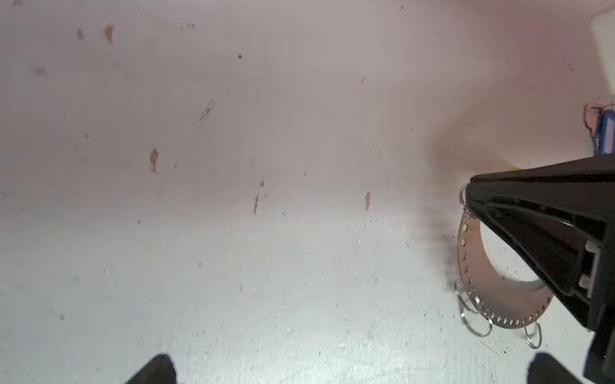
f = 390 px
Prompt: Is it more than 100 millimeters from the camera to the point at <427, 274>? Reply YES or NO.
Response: YES

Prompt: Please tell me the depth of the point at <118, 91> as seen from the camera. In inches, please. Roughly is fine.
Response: Approx. 8 inches

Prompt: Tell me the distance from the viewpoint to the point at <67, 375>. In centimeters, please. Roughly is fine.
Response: Approx. 20 centimeters

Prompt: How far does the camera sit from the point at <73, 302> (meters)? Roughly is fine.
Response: Approx. 0.20 meters

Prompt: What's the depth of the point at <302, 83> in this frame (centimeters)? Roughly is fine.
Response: Approx. 23 centimeters

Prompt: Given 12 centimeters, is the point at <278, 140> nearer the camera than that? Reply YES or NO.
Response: NO

